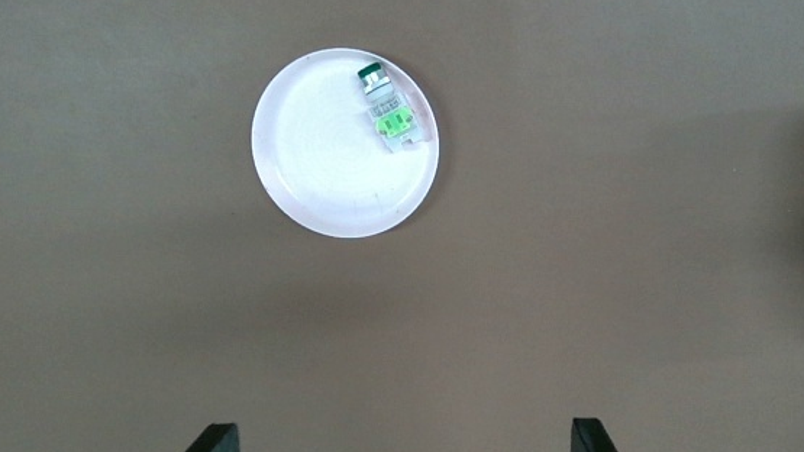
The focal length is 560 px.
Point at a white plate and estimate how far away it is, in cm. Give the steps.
Pixel: (329, 171)
Opposite edges: (345, 49), (345, 236)
Apparent size = 236 - 49 = 187 px
True size ≈ 18.4 cm
Depth = focal length * true size / apparent size = 560 * 18.4 / 187 = 55.1 cm
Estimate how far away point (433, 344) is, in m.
0.61
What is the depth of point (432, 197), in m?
0.57
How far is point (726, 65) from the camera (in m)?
0.53
